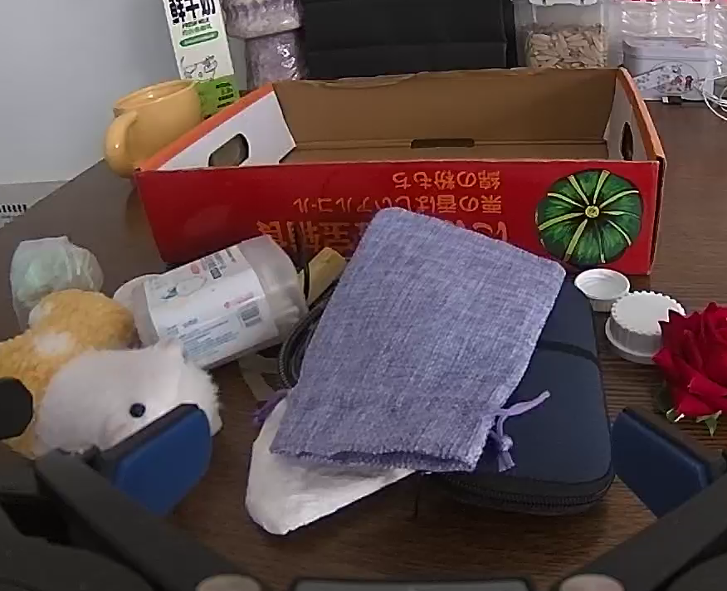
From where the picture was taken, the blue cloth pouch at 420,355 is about 22.6 centimeters away.
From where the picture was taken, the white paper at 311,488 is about 22.1 centimeters away.
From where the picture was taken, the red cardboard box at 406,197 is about 33.9 centimeters away.
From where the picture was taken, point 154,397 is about 23.5 centimeters away.
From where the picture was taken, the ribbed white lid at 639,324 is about 26.7 centimeters away.
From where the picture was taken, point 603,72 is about 46.7 centimeters away.
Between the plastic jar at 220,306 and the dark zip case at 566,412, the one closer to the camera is the dark zip case.
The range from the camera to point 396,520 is 22.1 centimeters.
